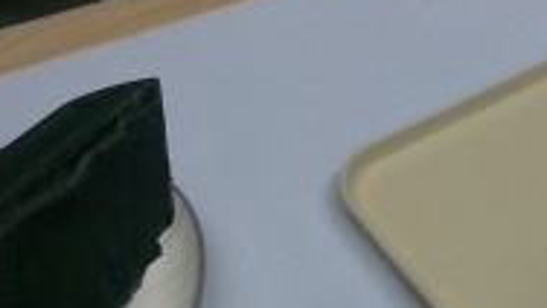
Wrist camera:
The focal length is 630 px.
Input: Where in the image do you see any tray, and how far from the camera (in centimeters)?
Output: <443, 152>, 35.4 centimeters
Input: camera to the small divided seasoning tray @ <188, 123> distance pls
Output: small divided seasoning tray not visible
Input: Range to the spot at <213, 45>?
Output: about 46.1 centimeters
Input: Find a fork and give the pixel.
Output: fork not visible
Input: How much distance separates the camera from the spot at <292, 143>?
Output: about 37.8 centimeters
